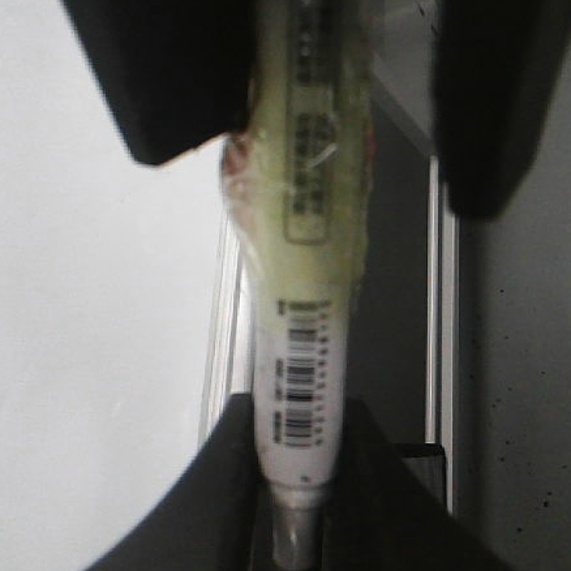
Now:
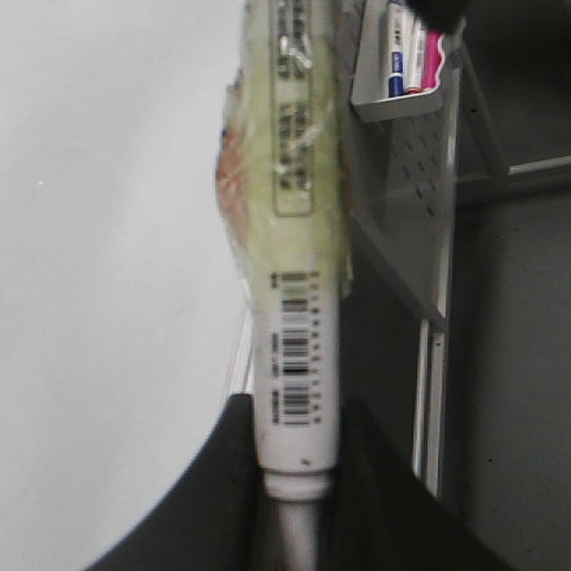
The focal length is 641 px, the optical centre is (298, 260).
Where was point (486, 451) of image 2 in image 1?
[498, 285]
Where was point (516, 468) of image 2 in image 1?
[529, 299]
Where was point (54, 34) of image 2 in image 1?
out of view
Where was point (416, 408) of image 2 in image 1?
[429, 252]
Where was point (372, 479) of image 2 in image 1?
on the gripper
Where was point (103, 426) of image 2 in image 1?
[84, 314]
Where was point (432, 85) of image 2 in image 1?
out of view
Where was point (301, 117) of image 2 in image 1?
moved
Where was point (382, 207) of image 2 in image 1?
[381, 30]
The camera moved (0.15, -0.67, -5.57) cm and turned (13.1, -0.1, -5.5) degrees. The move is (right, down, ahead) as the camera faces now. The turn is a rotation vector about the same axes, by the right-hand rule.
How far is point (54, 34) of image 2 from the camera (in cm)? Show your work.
Match in image 1: out of view, so can't triangulate
Depth ~ 40.4 cm
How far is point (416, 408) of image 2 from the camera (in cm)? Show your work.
Match in image 1: (429, 252)
Lens distortion: small
Without the rotation = (429, 252) rotated by (-13.1, 0.1, 5.5) degrees = (427, 414)
Parallax in x = 427 - 416 = 11 px
Pixels from centre = 427 - 298 = 129 px
Depth = (focal length * move right - pixels from centre * move ahead) / parallax = (641 * 0.15 - 129 * (-5.57)) / 11 = (96.15 - (-718.53)) / 11 = 814.68 / 11 = 74.1 cm
